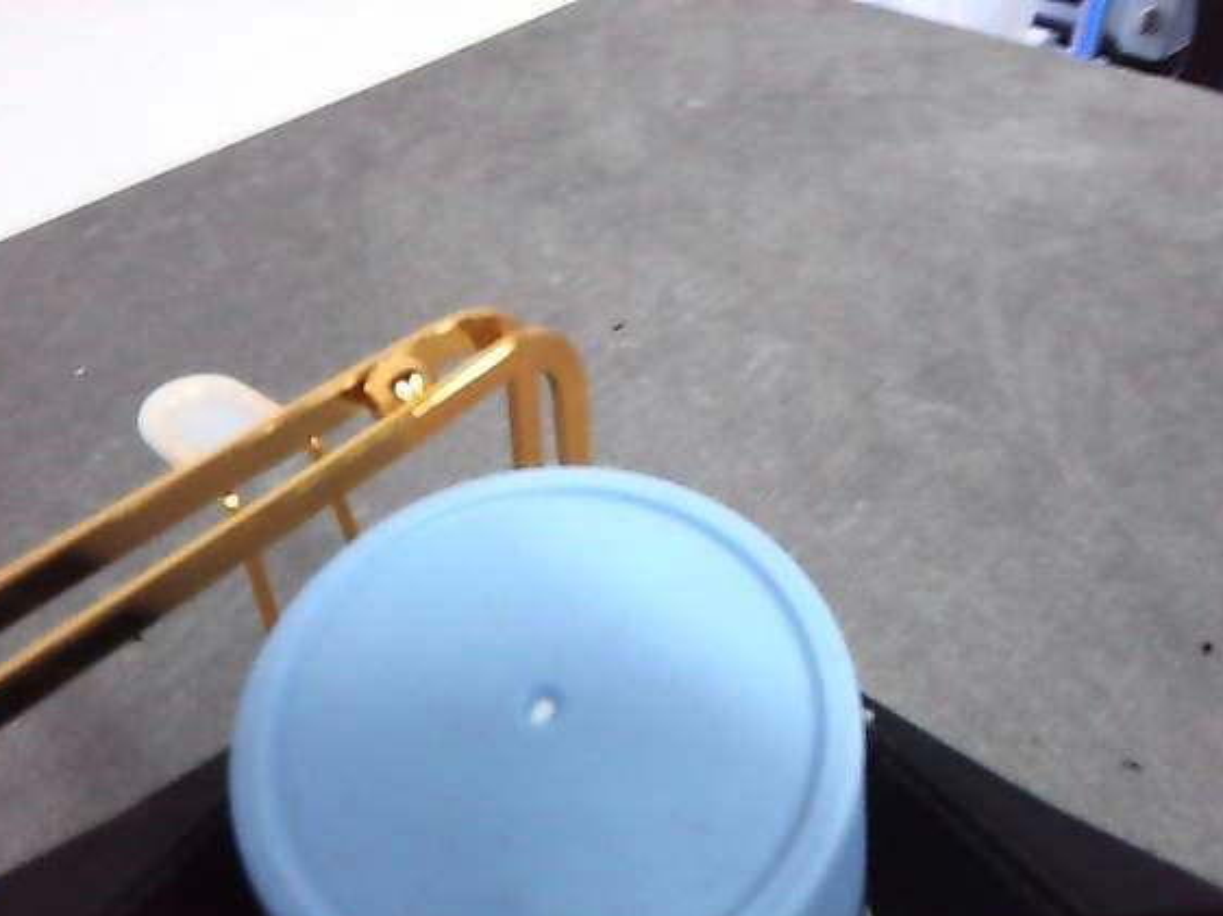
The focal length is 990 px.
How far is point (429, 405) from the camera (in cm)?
12.5
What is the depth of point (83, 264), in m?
0.484
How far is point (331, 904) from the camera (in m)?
0.078
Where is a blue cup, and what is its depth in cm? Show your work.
Position in the image: (549, 793)
Edge pixels: (231, 756), (862, 756)
Apparent size = 862 - 231 = 631 px
Actual size ≈ 5.5 cm
Distance = focal length * actual size / apparent size = 990 * 5.5 / 631 = 8.6 cm
